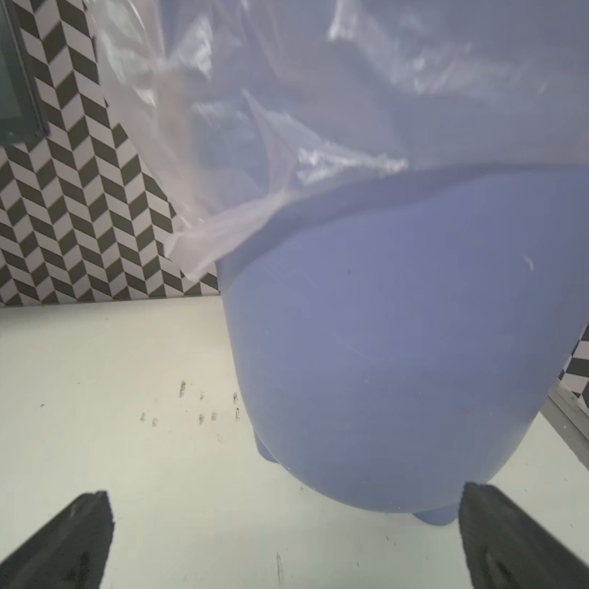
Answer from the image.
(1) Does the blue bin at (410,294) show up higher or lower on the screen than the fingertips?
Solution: higher
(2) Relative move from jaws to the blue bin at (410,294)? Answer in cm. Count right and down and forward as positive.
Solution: +4, -4, +4
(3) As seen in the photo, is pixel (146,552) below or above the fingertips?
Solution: below
